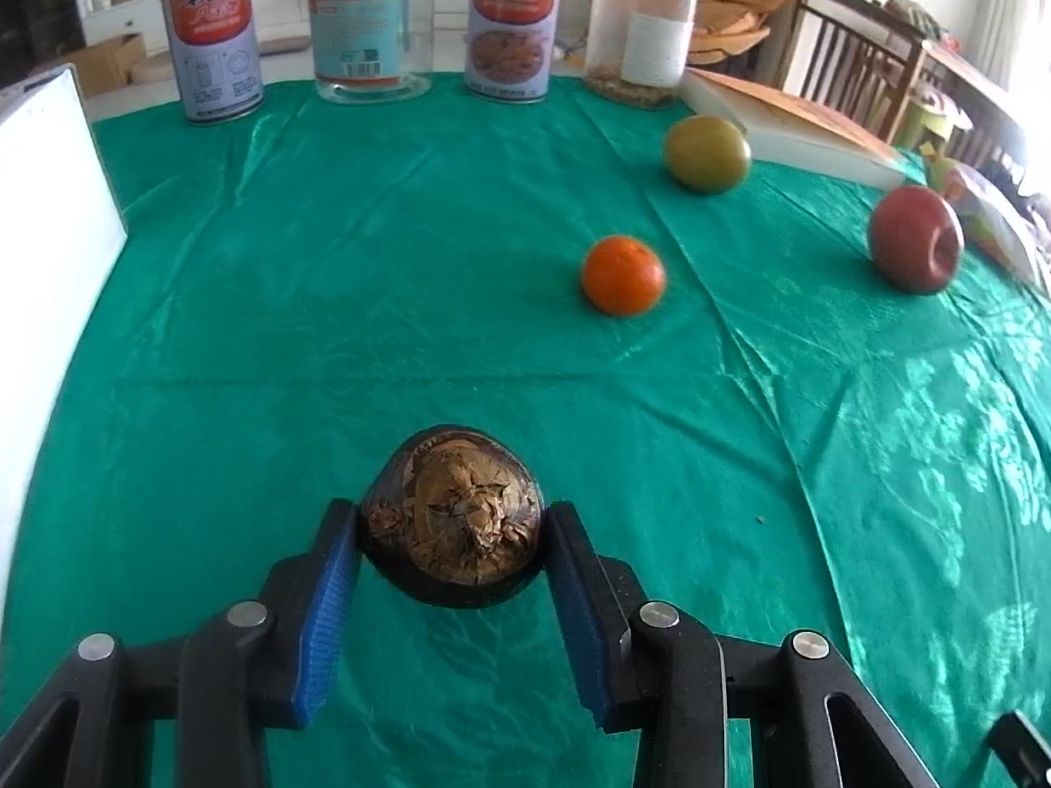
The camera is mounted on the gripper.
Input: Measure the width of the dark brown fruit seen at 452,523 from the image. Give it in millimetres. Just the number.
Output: 40
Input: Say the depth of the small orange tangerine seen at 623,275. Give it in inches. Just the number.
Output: 7.4
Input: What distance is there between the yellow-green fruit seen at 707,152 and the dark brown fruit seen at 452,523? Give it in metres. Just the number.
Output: 0.257
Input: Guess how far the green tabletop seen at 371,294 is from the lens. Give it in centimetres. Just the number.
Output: 20.5
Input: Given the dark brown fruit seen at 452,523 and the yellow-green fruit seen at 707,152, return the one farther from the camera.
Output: yellow-green fruit
